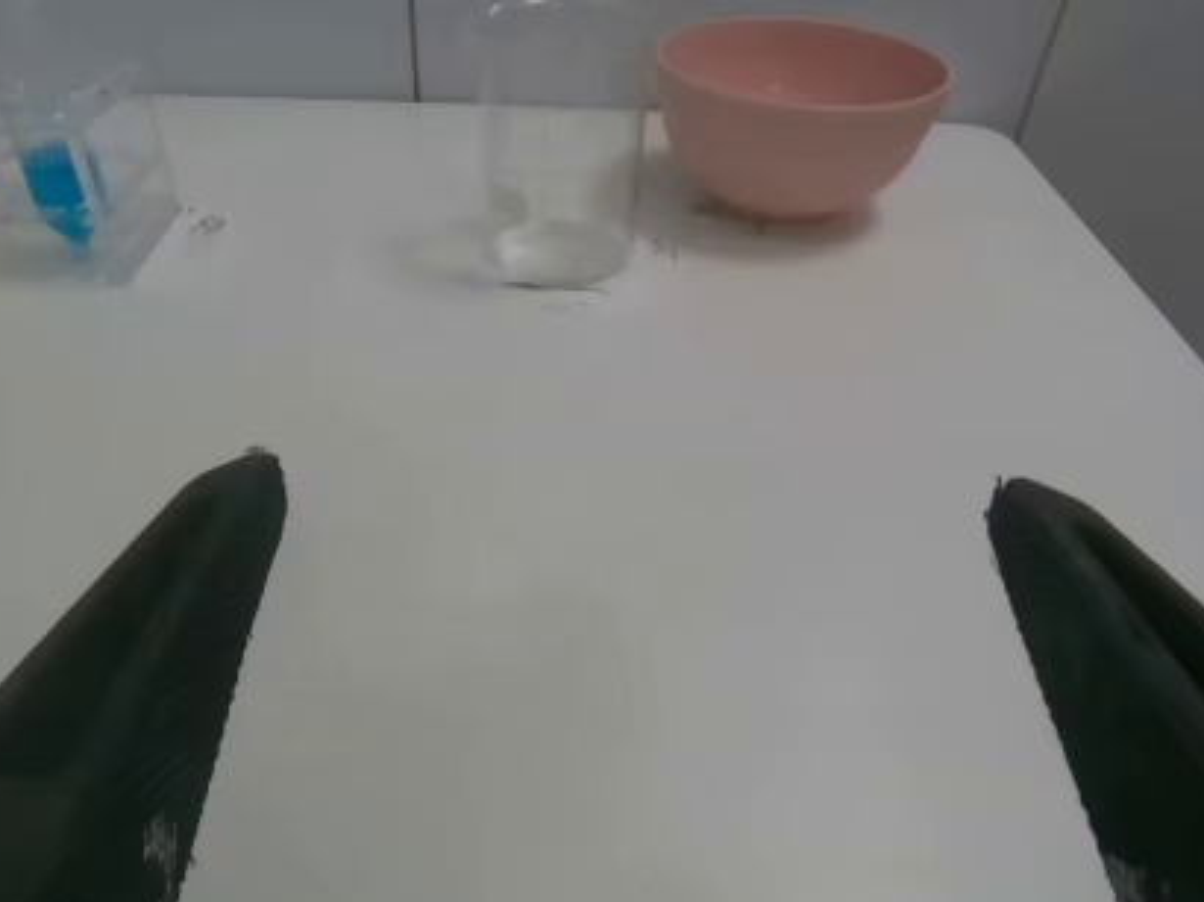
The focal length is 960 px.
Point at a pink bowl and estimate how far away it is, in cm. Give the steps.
Pixel: (776, 148)
Edges: (665, 118), (935, 118)
Size in pixels = 935 - 665 = 270 px
Actual size ≈ 12.8 cm
Distance = focal length × actual size / size in pixels = 960 × 12.8 / 270 = 45.5 cm
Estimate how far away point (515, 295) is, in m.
0.45
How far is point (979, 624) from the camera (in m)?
0.30
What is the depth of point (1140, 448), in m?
0.37
